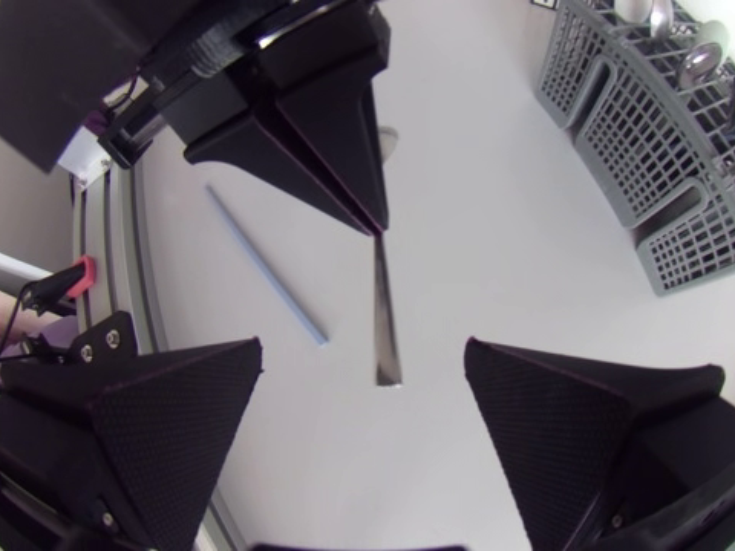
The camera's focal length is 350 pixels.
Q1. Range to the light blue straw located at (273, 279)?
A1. About 24.8cm.

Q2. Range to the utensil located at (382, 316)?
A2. About 13.2cm.

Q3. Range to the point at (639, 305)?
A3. About 20.5cm.

